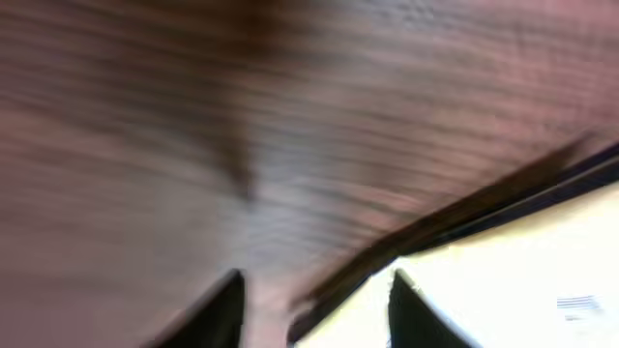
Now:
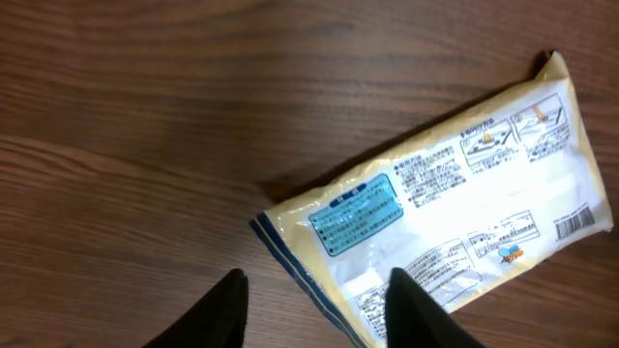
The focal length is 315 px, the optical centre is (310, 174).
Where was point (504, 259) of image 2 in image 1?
out of view
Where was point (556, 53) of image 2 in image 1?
out of view
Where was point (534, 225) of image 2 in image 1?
out of view
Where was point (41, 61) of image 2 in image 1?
out of view
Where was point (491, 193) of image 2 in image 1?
out of view
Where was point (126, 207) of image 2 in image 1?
[77, 216]
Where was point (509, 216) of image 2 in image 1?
out of view
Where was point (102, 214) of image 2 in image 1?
[26, 226]
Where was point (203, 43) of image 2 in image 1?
out of view
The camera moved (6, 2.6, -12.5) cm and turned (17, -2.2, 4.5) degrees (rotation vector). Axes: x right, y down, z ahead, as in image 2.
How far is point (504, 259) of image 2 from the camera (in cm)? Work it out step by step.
Match in image 1: out of view, so can't triangulate
Depth ≈ 21.4 cm
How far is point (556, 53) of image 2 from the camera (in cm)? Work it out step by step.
Match in image 1: out of view, so can't triangulate
Depth ≈ 20.3 cm
